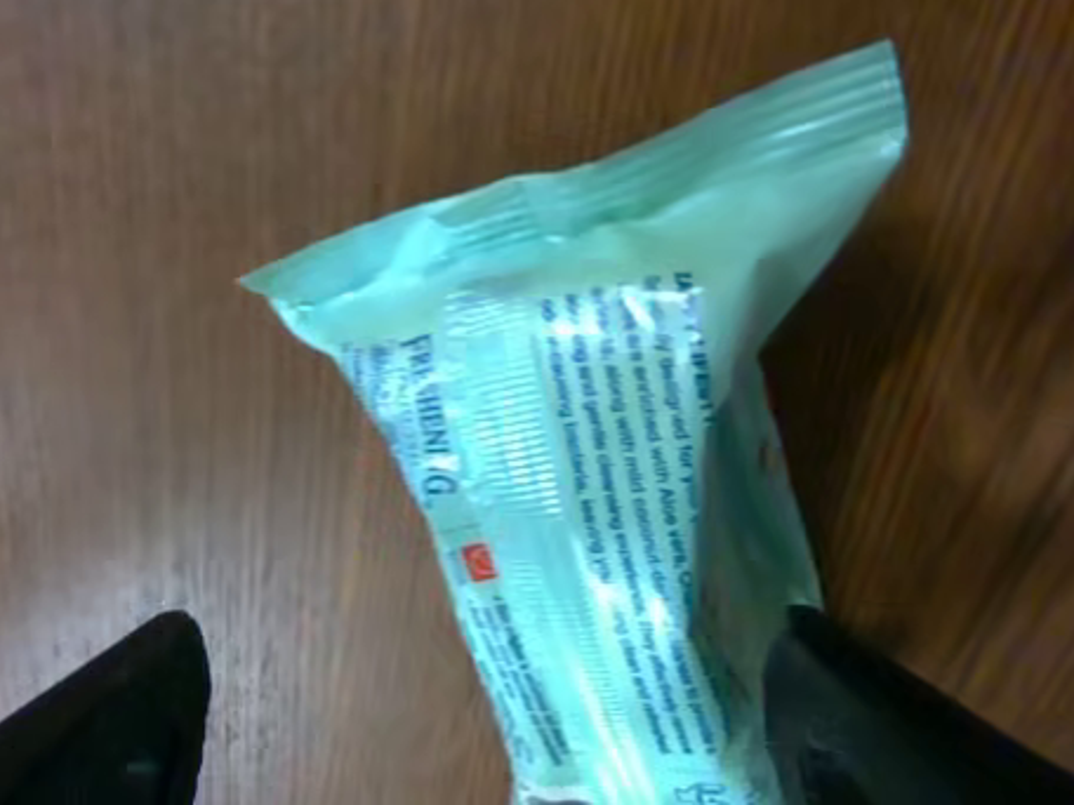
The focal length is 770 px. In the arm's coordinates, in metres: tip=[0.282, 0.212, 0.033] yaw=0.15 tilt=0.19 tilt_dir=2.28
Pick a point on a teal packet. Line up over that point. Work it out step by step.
Teal packet: at (542, 314)
Spot straight below the gripper: (500, 636)
Offset right in the picture ≈ 0.004 m
Offset up in the picture ≈ 0.042 m
Picture right, in the arm's axes = (cos(yaw), sin(yaw)) = (cos(0.15), sin(0.15)) = (0.989, 0.149)
Picture up, in the arm's axes = (-sin(yaw), cos(yaw)) = (-0.149, 0.989)
Move = offset right * picture right + offset up * picture up = 0.004 * (0.989, 0.149) + 0.042 * (-0.149, 0.989) = (-0.002, 0.042) m
Target = tip + move = (0.282, 0.212) + (-0.002, 0.042) = (0.280, 0.254) m
Distance to move = sqrt((-0.002)^2 + 0.042^2) = 0.042 m
Lined up before moving (within 0.02 m)? 0.042 >= 0.02, so no
